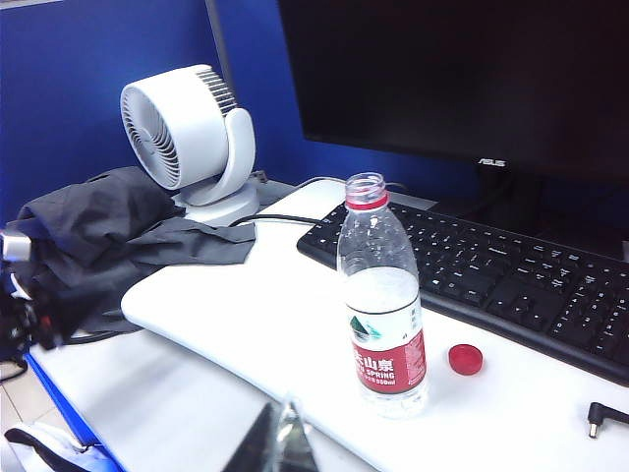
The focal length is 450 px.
How far away from the viewer does the table seen at x=247, y=315 sit, in mm?
=> 565
How far away from the viewer does the round cap seen at x=467, y=359 sit, in mm?
=> 443
How far away from the viewer does the spot at pixel x=463, y=26 sit, in mm?
=> 462
How far away from the viewer does the spot at pixel x=60, y=30 sit, in mm?
=> 748
How far away from the viewer does the spot at pixel x=497, y=322 sit, in mm?
=> 474
How far away from the viewer does the spot at pixel x=91, y=220 sit, in mm?
=> 658
